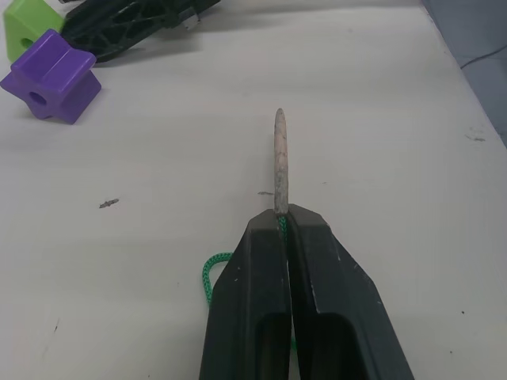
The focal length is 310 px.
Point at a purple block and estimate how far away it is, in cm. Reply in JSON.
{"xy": [51, 78], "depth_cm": 14.0}
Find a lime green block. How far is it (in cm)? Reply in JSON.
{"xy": [27, 17], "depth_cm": 16.3}
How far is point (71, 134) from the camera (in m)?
0.15
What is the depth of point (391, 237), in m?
0.11
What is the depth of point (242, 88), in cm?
15.9
